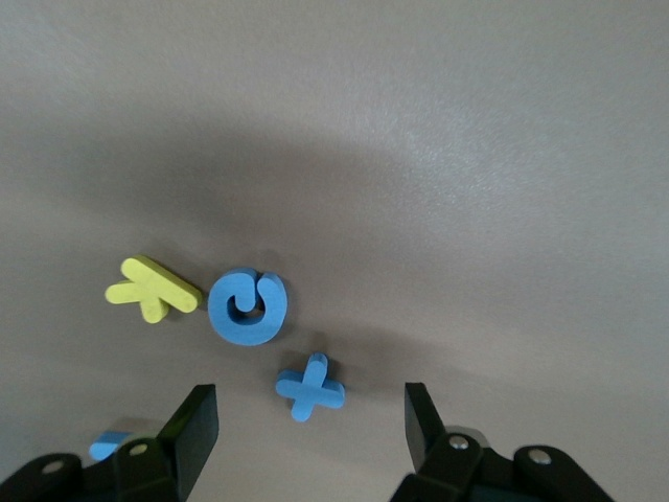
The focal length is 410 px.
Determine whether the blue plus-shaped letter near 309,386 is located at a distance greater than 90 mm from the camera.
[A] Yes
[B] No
[A] Yes
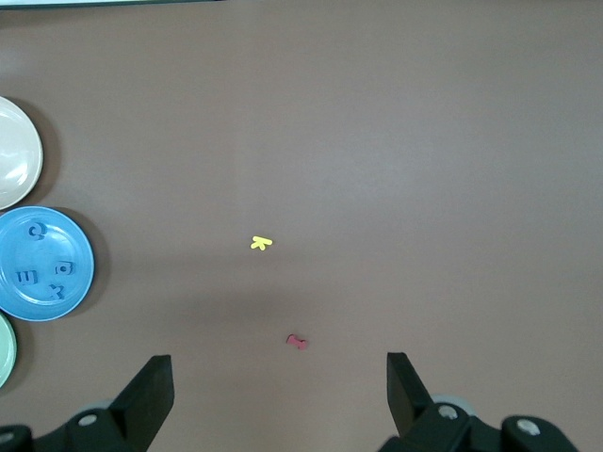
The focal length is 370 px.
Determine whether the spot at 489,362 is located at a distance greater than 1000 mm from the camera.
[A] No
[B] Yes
[A] No
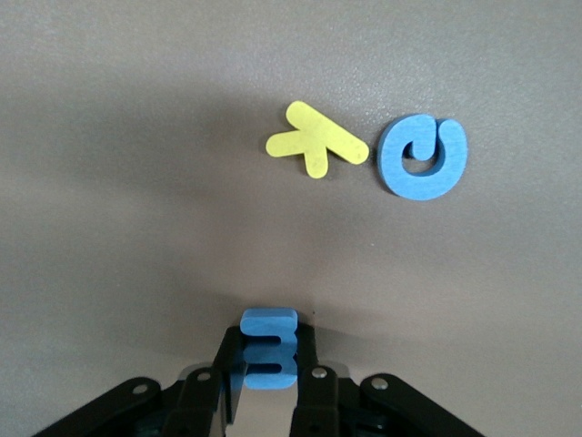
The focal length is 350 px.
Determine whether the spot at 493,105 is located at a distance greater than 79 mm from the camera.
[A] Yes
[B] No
[A] Yes
